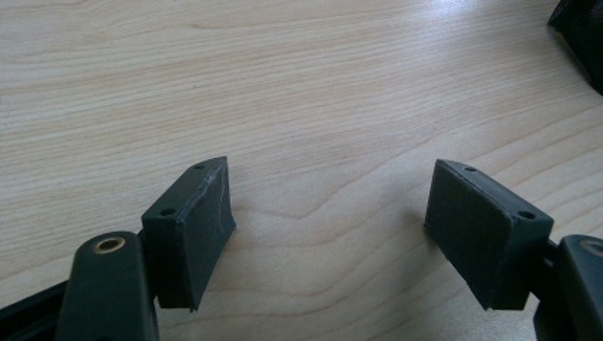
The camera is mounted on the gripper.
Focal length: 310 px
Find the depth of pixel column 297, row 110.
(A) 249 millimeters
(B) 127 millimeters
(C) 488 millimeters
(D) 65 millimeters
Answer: (B) 127 millimeters
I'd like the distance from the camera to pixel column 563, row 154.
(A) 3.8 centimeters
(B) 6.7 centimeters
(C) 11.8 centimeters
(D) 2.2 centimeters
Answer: (C) 11.8 centimeters
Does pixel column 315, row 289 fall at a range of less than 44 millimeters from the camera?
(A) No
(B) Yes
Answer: (A) No
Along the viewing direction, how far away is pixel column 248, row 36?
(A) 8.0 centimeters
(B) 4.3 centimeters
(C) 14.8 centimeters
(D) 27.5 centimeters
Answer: (C) 14.8 centimeters
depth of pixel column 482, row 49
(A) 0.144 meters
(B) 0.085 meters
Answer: (A) 0.144 meters
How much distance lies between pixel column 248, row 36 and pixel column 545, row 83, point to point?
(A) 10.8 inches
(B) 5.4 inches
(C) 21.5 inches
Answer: (B) 5.4 inches
